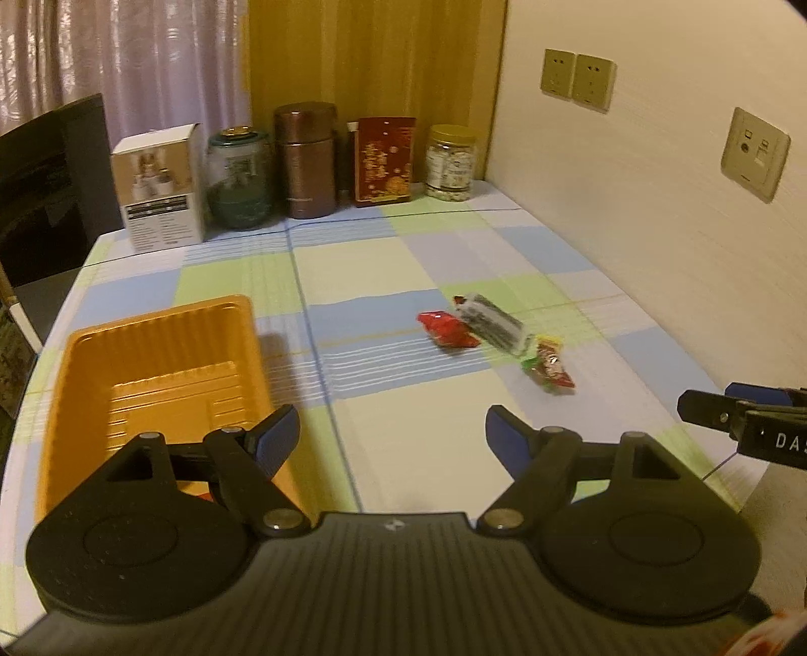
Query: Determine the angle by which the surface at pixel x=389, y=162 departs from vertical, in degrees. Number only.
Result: 1
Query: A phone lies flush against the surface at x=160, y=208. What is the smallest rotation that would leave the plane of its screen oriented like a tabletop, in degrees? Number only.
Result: 90
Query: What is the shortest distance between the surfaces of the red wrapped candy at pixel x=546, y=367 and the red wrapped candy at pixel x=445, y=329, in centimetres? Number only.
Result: 5.7
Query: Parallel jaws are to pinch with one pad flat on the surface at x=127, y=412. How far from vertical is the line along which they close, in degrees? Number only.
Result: 3
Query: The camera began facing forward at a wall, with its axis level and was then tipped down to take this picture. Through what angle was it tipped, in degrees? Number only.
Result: 42
